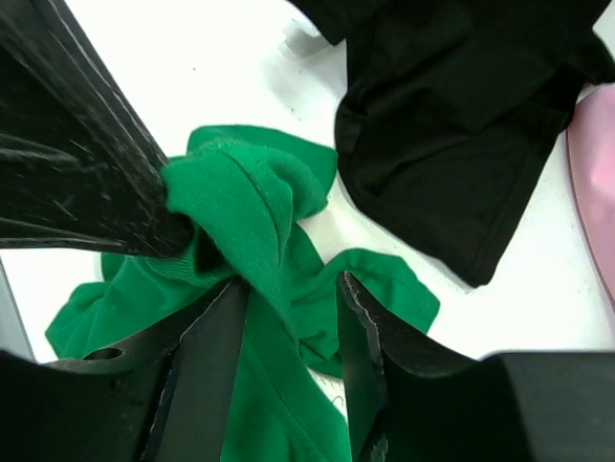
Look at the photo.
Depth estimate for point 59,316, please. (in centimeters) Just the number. 24.1
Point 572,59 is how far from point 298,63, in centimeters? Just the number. 25.7
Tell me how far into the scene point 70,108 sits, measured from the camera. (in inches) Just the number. 3.3
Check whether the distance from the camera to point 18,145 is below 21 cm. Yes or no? yes
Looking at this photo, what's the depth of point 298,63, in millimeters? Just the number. 405
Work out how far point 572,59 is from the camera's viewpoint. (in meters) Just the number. 0.378
